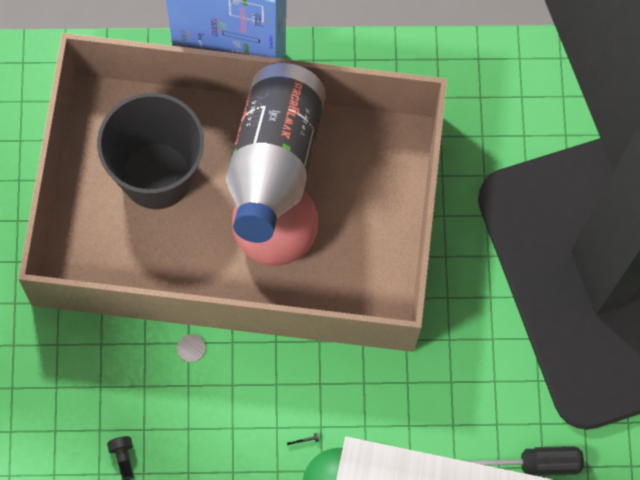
Q: Which one is less deep in the scene, the screwdriver at (544, 461) or point (388, 22)?
A: The screwdriver at (544, 461)
Q: Estimate depth: the bottle at (274, 147).
A: 1.3 m
Q: Depth reading at the cup at (151, 148)?
A: 1.4 m
Q: What's the camera's distance to point (84, 139)?
A: 1.4 m
